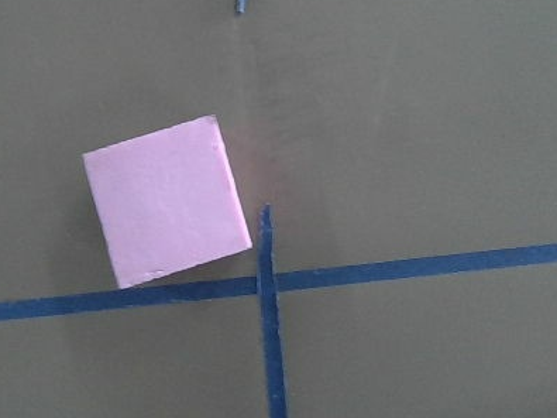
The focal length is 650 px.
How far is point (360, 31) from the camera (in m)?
0.34
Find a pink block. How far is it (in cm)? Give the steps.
Location: (167, 202)
Endpoints: (147, 135), (186, 268)
Size in the image = sqrt((186 - 147)**2 + (268 - 135)**2) = 139 px
Actual size ~ 5.9 cm
Distance from the camera = focal length * actual size / size in the image = 650 * 5.9 / 139 = 27.6 cm
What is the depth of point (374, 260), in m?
0.34
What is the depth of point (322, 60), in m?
0.34
